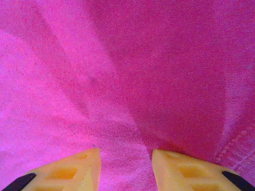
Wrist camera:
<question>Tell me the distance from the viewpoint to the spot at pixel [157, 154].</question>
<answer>Somewhere near 84mm.</answer>
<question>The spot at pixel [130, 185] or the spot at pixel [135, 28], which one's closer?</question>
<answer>That would be the spot at pixel [135, 28].</answer>
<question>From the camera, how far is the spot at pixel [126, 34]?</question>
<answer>Looks like 69mm.</answer>
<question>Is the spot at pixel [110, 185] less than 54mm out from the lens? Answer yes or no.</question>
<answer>no</answer>
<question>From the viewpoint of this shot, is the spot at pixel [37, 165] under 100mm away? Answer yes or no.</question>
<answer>no</answer>
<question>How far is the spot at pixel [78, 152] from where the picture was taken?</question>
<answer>Approximately 118mm.</answer>
